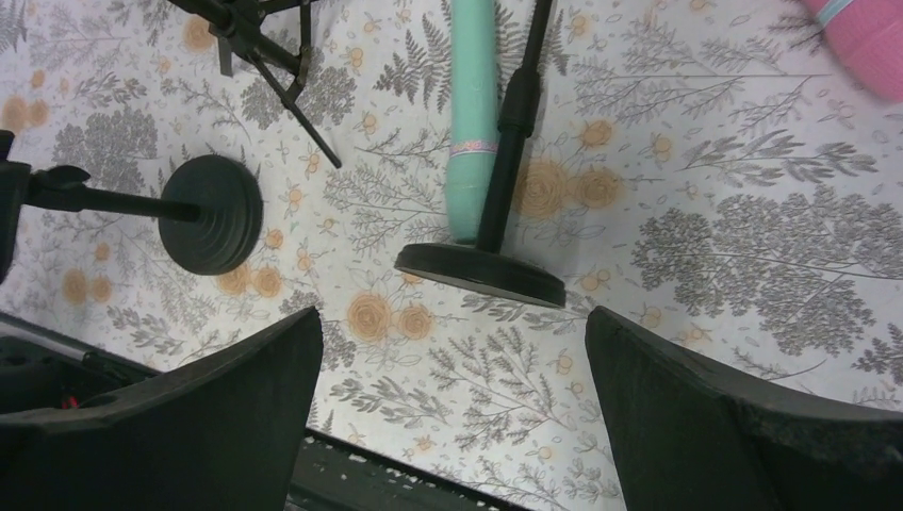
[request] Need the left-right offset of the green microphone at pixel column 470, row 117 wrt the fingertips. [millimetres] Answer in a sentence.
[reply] The TCP must translate sideways to align with the green microphone at pixel column 470, row 117, by 10 mm right.
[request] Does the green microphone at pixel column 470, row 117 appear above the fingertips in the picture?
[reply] Yes.
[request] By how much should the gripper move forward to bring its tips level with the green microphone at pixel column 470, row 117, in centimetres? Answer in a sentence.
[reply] The forward distance from the fingertips along the gripper's pointing direction to the green microphone at pixel column 470, row 117 is 20.1 cm.
